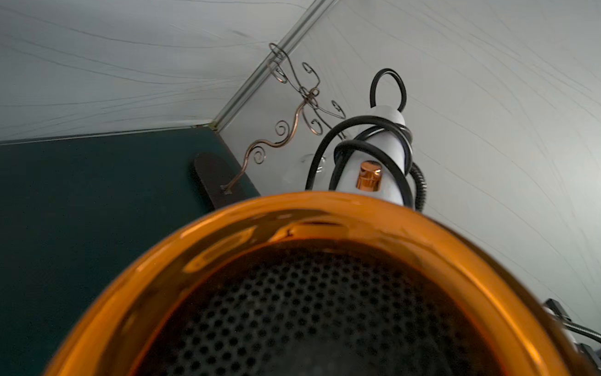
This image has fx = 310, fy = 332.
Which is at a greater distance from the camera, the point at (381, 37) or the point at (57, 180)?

The point at (381, 37), I'd say.

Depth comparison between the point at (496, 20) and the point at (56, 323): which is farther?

The point at (496, 20) is farther.

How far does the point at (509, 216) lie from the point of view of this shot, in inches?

Approximately 27.8 inches.

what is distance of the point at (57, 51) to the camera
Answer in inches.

Approximately 16.7 inches.

